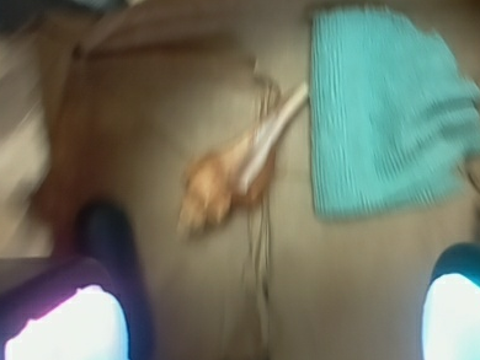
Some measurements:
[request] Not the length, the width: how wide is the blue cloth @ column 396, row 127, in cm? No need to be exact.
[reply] around 8 cm
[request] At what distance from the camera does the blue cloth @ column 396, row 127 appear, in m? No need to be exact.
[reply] around 0.18 m
